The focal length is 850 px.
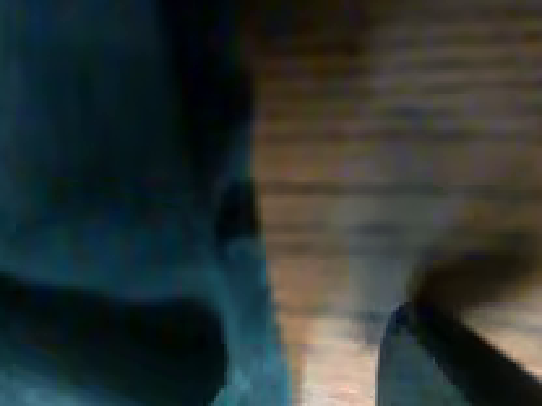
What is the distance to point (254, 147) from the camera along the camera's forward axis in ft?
0.290

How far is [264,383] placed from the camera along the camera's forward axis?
109mm

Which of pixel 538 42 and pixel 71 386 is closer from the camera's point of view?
pixel 538 42

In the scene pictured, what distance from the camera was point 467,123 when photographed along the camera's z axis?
7.8cm

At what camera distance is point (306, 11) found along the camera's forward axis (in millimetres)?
75

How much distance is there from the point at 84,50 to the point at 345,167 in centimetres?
2.8

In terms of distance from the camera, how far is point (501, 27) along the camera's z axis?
7.0 centimetres

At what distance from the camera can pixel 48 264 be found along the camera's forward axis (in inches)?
3.87

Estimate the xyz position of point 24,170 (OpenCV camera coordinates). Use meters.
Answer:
(-0.026, -0.003, 0.088)

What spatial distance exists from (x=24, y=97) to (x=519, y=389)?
0.175 ft

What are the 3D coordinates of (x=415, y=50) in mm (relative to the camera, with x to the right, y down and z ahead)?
(12, -13, 74)

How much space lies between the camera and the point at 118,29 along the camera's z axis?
0.073 m

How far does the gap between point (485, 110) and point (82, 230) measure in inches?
1.73

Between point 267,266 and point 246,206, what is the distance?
0.44 inches

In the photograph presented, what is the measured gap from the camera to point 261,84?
0.082m

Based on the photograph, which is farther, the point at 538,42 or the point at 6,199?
the point at 6,199

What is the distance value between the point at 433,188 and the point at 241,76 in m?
0.022

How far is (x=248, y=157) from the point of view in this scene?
0.292 feet

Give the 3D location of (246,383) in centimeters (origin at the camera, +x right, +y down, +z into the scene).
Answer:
(-0.3, 2.2, 10.7)

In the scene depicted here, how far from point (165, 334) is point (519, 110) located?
0.049m
